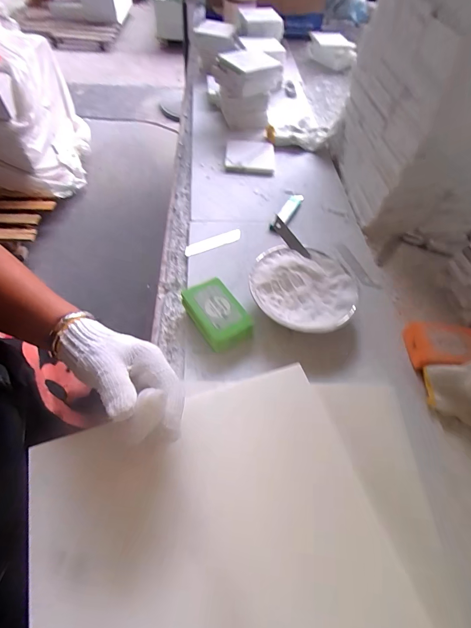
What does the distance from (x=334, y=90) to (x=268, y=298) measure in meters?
0.835

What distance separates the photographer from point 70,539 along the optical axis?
28.8 centimetres

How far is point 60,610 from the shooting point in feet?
0.850

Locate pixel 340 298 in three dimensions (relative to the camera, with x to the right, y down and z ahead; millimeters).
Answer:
(147, -21, 453)

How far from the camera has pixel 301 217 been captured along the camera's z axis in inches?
23.58

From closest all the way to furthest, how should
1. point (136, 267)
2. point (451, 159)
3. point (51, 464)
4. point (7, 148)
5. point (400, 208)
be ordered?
1. point (51, 464)
2. point (451, 159)
3. point (400, 208)
4. point (7, 148)
5. point (136, 267)

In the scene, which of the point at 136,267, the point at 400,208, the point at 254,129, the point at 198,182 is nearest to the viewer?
the point at 400,208

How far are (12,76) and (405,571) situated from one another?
2069mm

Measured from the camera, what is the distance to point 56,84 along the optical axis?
73.58 inches

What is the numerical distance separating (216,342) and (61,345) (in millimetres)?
175

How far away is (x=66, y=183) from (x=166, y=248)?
1586 mm

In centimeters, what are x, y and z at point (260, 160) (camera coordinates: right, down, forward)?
(5.2, -32.1, 67.7)

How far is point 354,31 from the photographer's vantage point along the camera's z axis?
4.518ft

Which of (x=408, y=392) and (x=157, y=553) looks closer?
(x=157, y=553)

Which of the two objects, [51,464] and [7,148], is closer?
[51,464]

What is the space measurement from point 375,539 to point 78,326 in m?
0.365

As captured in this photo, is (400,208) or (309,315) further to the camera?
(400,208)

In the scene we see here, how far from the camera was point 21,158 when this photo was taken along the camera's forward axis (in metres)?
1.560

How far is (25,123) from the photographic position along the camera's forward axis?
1498 millimetres

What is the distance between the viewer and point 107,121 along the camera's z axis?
227.5 centimetres

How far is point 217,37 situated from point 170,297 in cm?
83.5

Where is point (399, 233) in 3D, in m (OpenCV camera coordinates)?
(0.300, -0.147, 0.591)

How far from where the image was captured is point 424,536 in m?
0.323
